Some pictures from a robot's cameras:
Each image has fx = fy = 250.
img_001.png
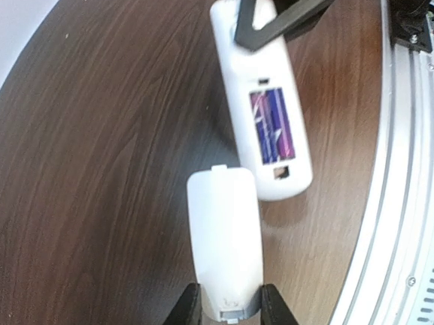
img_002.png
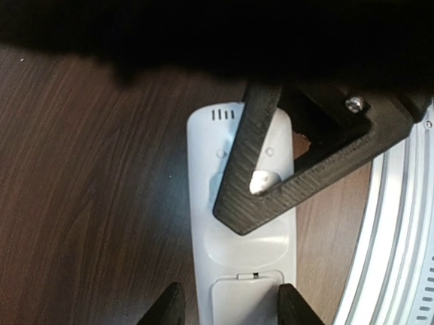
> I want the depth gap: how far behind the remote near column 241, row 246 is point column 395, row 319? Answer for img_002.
8.7 centimeters.
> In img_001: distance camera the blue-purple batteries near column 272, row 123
14.6 centimeters.
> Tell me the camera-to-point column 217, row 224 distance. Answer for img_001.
9.0 centimeters.
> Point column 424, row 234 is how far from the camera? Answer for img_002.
20.2 centimeters.
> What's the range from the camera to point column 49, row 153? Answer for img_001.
32.0 centimeters.
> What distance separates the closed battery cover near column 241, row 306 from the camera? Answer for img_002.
8.9 centimeters.
